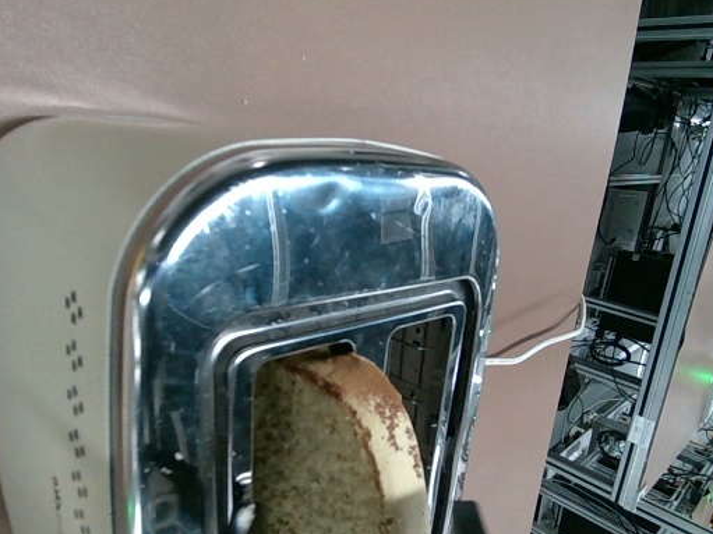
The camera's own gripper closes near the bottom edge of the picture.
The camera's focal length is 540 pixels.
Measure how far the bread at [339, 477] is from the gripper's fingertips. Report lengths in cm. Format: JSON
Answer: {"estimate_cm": 2.3}
